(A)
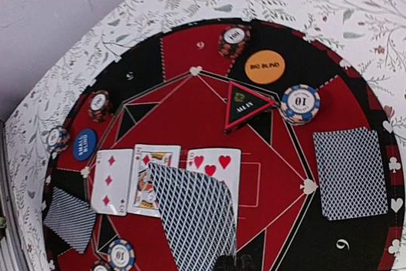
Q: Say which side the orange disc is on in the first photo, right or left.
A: right
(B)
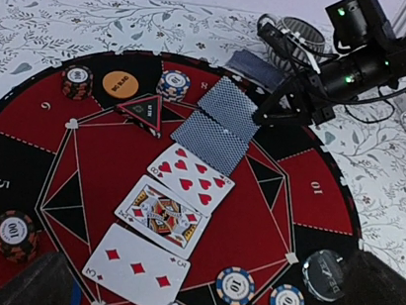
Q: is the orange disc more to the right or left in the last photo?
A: left
